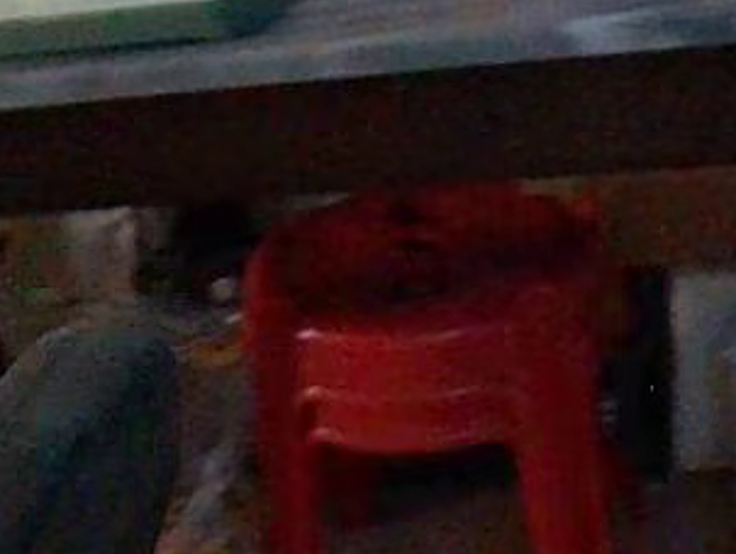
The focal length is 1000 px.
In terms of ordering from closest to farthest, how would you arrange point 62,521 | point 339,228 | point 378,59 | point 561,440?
1. point 62,521
2. point 378,59
3. point 561,440
4. point 339,228

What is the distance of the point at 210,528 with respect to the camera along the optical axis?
1.141 m

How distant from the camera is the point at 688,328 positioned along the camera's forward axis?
1.076 metres

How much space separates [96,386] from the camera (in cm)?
8.2

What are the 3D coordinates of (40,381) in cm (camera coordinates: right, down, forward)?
(-2.7, 0.9, 8.3)

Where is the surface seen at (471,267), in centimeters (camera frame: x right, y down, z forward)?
(8.7, -0.8, 81.5)

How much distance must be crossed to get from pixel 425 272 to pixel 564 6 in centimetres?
34.8

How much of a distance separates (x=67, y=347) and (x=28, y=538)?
0.082 feet

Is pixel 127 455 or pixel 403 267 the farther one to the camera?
pixel 403 267

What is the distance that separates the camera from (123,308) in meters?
1.111

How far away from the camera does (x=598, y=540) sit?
2.714 ft

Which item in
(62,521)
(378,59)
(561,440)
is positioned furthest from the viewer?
(561,440)

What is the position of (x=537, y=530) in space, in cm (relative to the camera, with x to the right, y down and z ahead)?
(14.4, 21.3, 81.6)

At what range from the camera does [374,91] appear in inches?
21.25

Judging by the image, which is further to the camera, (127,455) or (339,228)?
(339,228)

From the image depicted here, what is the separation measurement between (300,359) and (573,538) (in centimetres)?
27.4

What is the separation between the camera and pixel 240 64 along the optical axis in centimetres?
51.7

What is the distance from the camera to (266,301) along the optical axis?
0.818m

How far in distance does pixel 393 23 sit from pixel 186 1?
0.361ft

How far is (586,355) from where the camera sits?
0.781 meters

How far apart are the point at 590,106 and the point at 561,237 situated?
318 millimetres

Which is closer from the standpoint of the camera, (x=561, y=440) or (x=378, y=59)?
(x=378, y=59)

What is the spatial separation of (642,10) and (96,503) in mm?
456
